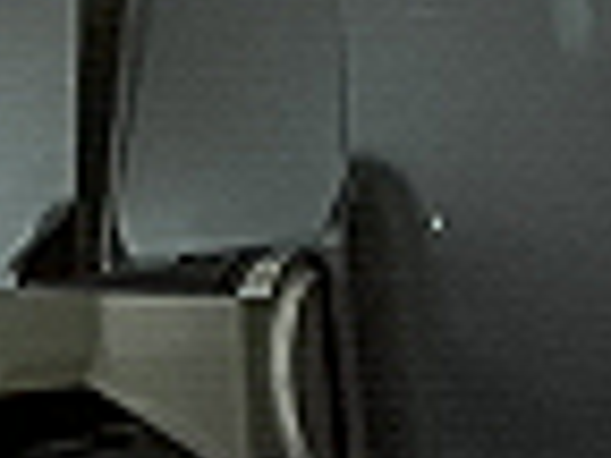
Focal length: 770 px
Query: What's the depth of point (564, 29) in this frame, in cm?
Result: 39.2 cm
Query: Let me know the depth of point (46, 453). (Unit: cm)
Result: 32.0 cm
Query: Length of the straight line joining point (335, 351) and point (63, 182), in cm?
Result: 23.5 cm
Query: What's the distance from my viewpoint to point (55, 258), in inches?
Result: 20.7 in
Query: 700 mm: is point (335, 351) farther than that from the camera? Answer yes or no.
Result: no
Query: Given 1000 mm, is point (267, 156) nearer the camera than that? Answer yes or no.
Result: yes
